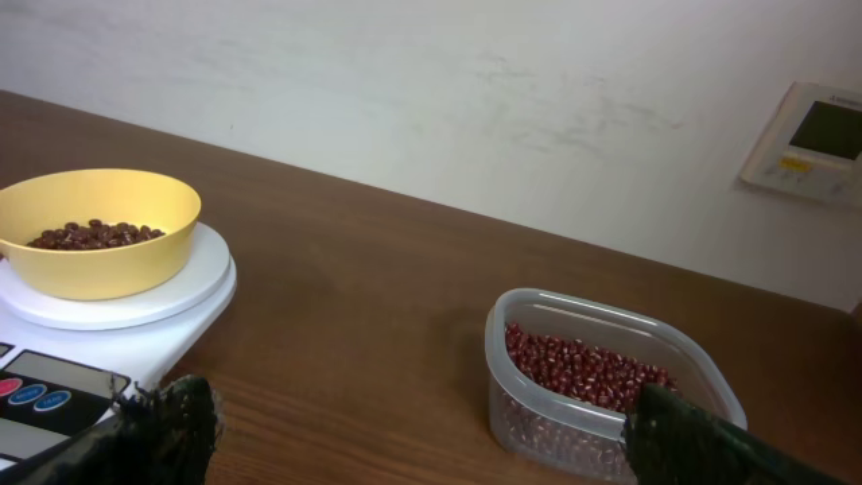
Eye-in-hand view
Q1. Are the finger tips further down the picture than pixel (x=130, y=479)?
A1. no

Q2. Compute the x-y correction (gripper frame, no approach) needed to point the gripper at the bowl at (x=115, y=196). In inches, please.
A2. left by 9.6 in, down by 1.4 in

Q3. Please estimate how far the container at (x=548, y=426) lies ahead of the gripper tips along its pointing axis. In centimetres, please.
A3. approximately 12.0 cm

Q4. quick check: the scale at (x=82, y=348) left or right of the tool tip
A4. left

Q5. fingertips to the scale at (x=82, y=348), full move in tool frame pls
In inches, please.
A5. left by 8.3 in, down by 3.9 in, forward by 5.5 in

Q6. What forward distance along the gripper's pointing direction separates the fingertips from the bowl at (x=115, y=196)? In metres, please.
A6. approximately 0.249 m

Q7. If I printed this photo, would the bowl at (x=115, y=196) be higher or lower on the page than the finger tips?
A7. higher

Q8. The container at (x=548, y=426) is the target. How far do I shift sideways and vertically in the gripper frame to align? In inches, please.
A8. right by 2.8 in, down by 5.4 in

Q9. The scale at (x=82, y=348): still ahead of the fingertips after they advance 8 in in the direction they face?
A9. no

